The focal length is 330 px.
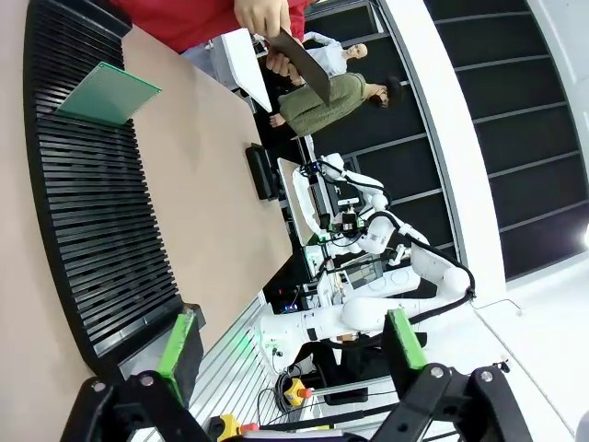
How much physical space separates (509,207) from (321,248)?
4.09 m

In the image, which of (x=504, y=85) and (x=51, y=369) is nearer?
(x=51, y=369)

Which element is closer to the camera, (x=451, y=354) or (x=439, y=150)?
(x=451, y=354)

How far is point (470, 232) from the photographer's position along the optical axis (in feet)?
15.11

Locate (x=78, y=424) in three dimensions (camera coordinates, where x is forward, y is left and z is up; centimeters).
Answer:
(7.6, 6.8, -6.3)

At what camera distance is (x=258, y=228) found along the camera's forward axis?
0.92m

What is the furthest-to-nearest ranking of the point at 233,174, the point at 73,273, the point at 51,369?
1. the point at 233,174
2. the point at 73,273
3. the point at 51,369

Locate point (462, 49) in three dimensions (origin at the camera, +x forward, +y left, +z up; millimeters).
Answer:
(4320, -2682, 2814)

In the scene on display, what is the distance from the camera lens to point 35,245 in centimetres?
23.2

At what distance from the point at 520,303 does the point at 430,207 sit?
2.13 meters

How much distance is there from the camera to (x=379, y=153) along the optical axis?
4991 mm

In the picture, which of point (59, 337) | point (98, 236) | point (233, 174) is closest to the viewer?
point (59, 337)

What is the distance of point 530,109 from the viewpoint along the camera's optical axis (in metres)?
4.28

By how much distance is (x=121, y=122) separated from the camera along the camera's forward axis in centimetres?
38.0

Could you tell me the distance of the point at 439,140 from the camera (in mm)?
4466

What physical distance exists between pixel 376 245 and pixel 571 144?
5570mm

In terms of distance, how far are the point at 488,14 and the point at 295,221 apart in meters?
5.12

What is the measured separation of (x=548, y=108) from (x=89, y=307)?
631.0 centimetres

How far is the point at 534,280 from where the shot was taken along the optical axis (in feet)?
15.14

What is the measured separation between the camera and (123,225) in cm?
35.0

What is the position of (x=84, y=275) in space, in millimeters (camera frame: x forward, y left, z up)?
(271, 199, -47)

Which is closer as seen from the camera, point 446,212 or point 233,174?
point 233,174

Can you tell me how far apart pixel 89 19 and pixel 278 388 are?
1.12m
